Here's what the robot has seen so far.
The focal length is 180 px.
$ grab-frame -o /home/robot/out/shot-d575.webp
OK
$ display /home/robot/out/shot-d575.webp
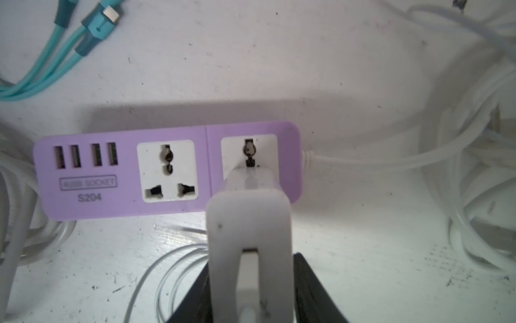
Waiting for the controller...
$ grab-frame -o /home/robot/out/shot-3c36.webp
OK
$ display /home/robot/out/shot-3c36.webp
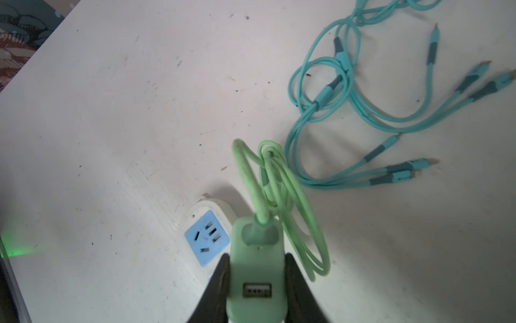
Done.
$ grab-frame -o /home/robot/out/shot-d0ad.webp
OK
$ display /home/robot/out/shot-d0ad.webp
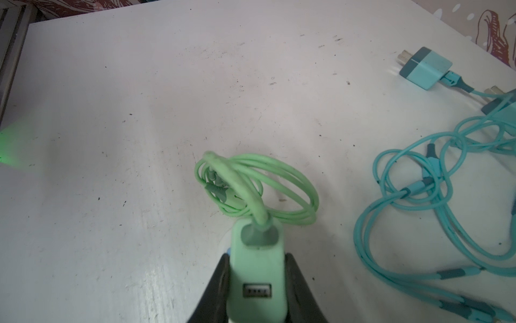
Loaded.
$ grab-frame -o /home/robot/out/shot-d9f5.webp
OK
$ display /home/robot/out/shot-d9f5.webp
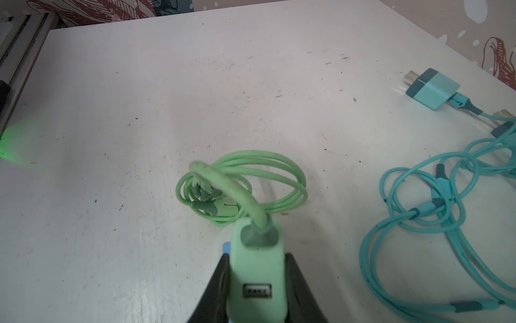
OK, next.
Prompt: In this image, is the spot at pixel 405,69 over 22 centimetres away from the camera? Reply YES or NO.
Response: YES

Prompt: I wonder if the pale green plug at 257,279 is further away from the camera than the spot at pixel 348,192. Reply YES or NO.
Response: NO

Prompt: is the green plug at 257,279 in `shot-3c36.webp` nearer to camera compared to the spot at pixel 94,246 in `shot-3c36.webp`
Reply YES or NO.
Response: YES

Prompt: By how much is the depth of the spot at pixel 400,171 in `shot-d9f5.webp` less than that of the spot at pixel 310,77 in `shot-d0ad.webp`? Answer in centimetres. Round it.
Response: 6 centimetres

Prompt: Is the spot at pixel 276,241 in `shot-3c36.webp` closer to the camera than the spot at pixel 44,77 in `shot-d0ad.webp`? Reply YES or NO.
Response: YES

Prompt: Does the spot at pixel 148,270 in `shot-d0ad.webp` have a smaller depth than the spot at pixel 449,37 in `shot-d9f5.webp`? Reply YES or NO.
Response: YES

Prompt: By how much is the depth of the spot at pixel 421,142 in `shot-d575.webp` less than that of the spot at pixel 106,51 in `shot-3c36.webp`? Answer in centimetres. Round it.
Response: 15 centimetres

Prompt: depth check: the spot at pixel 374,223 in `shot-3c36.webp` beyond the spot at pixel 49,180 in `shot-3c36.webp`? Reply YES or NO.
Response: NO

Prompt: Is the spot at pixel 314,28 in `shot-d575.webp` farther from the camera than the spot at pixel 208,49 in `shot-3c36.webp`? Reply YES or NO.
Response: NO

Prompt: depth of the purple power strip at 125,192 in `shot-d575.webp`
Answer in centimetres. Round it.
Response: 11 centimetres

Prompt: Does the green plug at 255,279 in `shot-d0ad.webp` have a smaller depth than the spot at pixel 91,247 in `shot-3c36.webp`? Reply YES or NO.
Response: YES

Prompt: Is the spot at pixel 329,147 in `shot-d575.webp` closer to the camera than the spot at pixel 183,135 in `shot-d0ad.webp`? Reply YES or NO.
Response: YES

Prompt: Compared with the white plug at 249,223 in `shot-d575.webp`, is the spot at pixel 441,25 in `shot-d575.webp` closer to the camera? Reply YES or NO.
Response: NO

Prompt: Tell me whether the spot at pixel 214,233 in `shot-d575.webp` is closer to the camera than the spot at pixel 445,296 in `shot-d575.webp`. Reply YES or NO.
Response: YES

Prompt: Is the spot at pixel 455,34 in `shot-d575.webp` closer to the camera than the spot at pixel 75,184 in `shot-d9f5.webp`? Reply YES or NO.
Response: YES

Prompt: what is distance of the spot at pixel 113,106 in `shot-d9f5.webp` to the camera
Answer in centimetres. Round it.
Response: 24 centimetres

